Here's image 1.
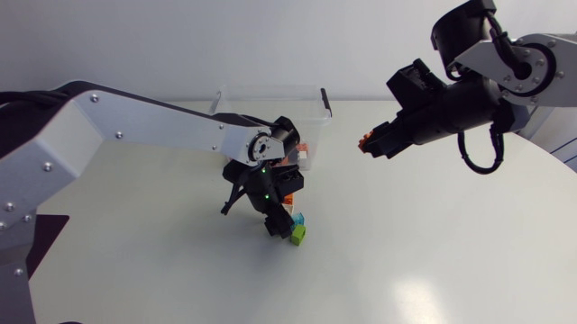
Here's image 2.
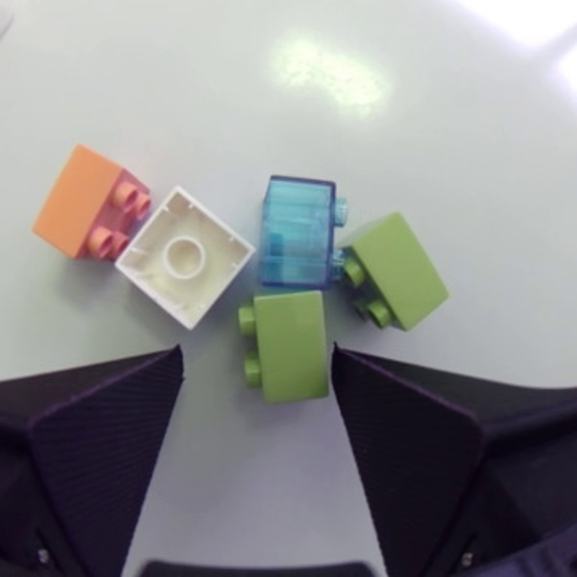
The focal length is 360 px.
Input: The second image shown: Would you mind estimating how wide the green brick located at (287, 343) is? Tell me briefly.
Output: Maybe 2.0 centimeters.
